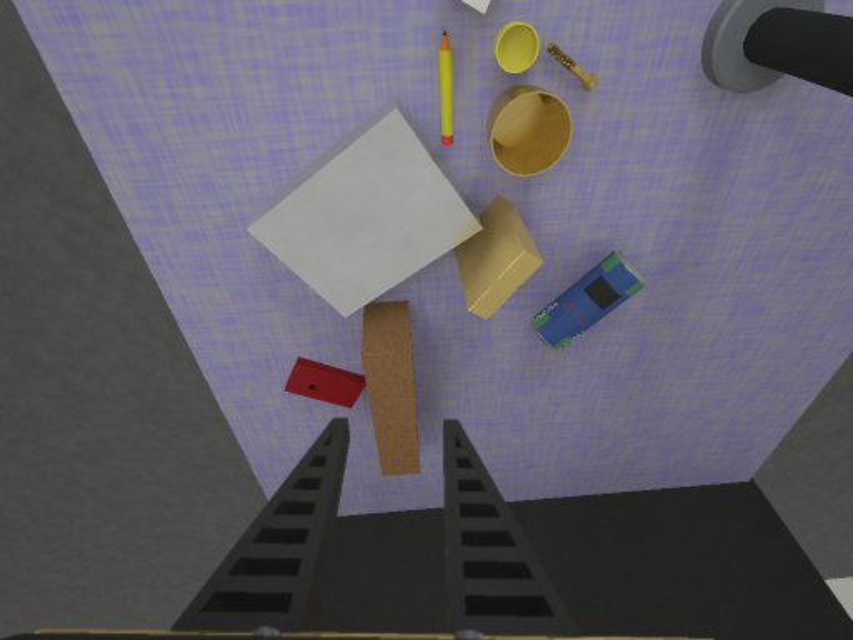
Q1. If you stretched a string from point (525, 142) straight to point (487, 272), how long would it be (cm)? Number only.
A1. 13.7

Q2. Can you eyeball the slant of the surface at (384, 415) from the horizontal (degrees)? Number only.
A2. 0

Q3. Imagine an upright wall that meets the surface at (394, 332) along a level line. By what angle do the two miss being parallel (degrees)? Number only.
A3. 0

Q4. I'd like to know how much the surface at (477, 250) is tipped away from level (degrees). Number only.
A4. 90

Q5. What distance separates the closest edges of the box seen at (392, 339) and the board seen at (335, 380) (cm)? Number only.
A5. 1.2

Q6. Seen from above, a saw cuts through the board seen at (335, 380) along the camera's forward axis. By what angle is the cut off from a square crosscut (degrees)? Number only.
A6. 27

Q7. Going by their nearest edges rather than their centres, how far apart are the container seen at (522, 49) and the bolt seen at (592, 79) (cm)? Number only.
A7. 1.0

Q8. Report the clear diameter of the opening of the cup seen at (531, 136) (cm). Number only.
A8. 6.7

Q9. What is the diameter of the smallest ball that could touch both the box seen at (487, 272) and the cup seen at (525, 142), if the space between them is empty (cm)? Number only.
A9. 4.1

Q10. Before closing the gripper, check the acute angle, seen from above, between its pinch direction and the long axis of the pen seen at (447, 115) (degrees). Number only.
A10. 86

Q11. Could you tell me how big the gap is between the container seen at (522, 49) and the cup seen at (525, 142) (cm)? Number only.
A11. 0.9

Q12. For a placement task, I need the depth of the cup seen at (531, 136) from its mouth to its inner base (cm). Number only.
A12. 5.5

